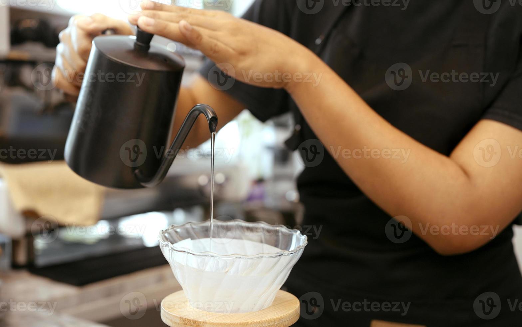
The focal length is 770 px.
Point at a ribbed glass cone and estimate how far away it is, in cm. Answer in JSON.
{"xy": [231, 262], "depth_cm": 56.1}
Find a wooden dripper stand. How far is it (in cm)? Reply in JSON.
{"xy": [208, 319], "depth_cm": 56.5}
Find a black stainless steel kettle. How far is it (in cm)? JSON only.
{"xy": [129, 113], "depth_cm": 67.4}
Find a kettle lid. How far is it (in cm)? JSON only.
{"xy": [139, 52], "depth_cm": 66.6}
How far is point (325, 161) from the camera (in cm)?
86.0
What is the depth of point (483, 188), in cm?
72.3
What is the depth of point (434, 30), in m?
0.826
